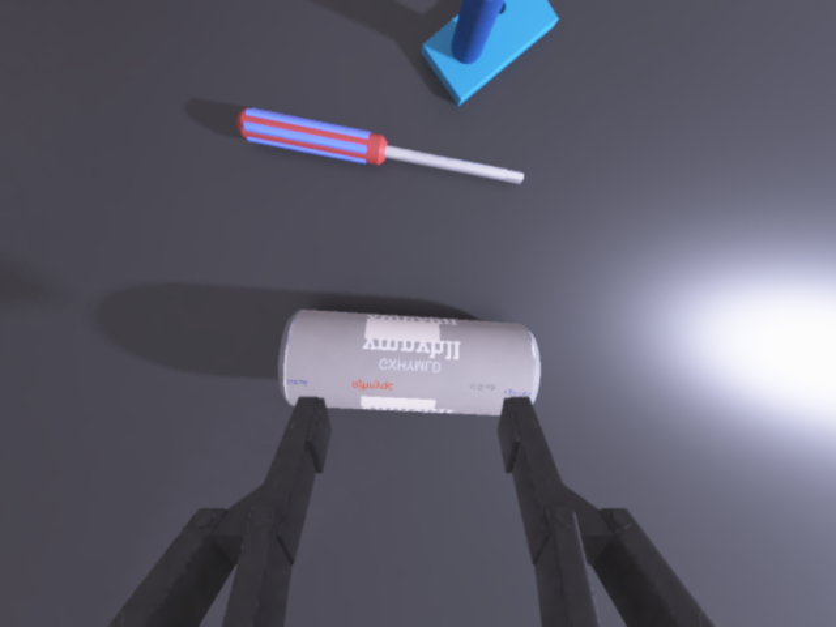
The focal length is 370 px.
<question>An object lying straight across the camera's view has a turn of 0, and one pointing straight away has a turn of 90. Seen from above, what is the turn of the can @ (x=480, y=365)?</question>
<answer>roughly 4 degrees</answer>
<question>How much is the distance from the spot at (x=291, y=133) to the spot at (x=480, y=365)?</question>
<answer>roughly 157 millimetres</answer>
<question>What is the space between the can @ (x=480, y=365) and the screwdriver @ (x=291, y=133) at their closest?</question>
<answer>roughly 82 millimetres</answer>
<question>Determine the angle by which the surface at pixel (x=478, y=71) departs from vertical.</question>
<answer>roughly 90 degrees</answer>
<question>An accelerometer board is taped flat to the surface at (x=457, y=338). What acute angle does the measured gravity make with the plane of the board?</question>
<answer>roughly 41 degrees</answer>
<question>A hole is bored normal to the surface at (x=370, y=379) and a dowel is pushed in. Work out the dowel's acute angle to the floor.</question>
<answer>roughly 86 degrees</answer>
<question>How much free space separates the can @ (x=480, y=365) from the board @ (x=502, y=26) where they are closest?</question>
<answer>roughly 123 millimetres</answer>
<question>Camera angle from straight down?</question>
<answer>roughly 10 degrees</answer>
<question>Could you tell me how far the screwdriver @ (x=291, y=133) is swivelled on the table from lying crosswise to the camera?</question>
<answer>roughly 10 degrees</answer>
